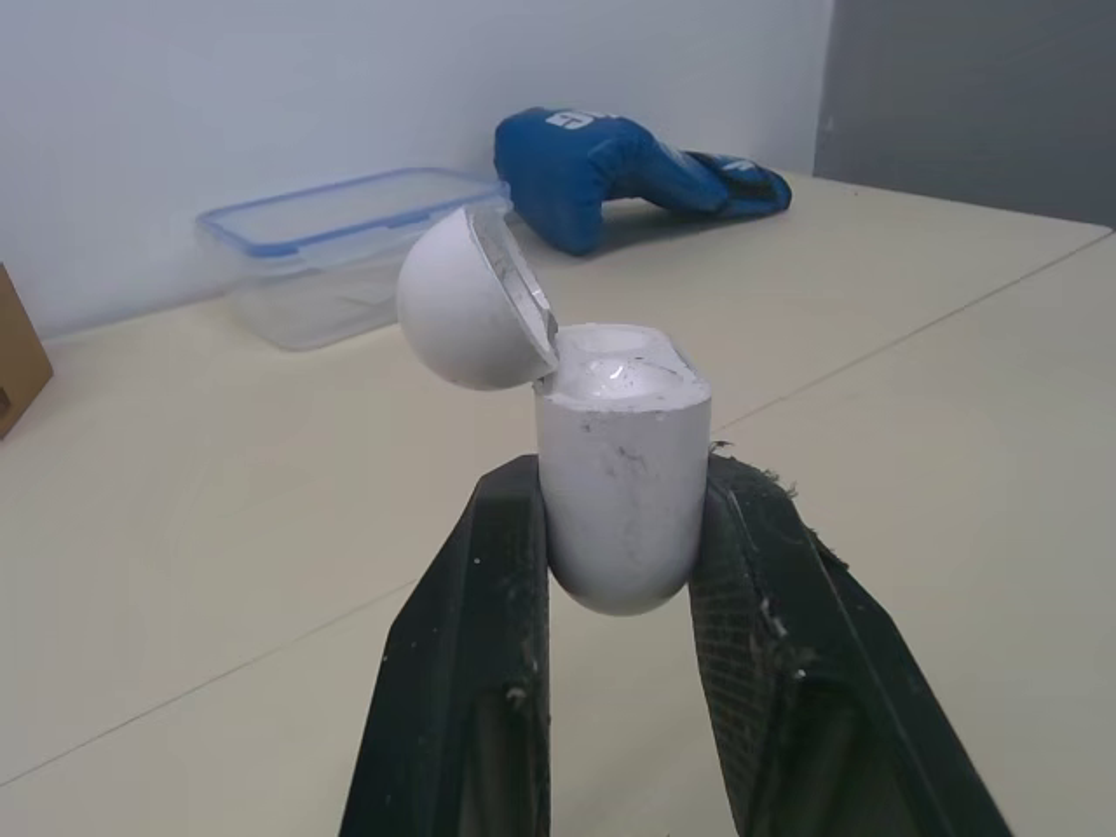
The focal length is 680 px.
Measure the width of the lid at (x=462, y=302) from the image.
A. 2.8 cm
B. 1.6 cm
B
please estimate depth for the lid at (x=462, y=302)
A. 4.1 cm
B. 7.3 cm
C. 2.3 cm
B
